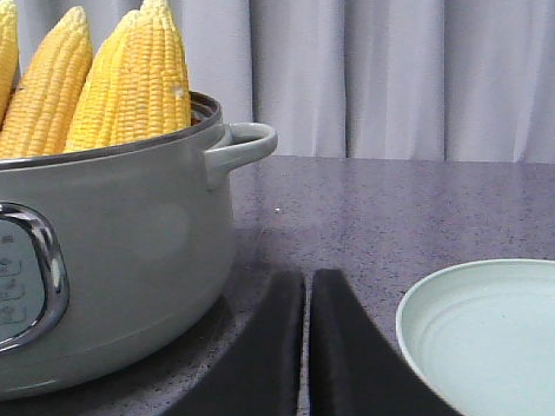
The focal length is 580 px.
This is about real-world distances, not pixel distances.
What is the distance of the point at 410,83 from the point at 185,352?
0.497m

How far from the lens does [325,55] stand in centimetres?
72.8

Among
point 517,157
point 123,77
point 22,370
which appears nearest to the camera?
point 22,370

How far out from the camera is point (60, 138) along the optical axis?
1.374ft

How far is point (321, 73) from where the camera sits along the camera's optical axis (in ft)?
2.422

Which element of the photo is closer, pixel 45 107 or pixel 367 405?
pixel 367 405

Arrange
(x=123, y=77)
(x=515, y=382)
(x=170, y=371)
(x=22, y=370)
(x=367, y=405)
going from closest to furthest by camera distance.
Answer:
(x=367, y=405)
(x=22, y=370)
(x=515, y=382)
(x=170, y=371)
(x=123, y=77)

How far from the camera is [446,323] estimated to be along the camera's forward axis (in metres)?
0.366

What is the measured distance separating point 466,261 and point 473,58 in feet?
1.157

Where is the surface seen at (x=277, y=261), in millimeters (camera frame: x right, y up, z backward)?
(0, -44, -487)

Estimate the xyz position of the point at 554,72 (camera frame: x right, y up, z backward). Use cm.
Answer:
(33.9, 16.6, -69.5)

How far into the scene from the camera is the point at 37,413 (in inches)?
12.69

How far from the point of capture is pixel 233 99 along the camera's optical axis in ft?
2.519

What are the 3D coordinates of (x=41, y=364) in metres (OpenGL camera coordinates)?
(-0.112, -0.074, -0.295)

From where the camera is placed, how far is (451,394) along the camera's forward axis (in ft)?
1.009

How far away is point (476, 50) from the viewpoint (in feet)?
2.358

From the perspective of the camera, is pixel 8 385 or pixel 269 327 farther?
pixel 8 385

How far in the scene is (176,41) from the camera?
0.404m

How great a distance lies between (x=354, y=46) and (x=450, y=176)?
0.672ft

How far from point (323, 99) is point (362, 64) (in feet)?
0.223

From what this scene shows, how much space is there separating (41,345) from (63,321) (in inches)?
0.58

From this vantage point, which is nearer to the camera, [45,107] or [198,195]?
[198,195]

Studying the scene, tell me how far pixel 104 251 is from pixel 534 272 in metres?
0.284
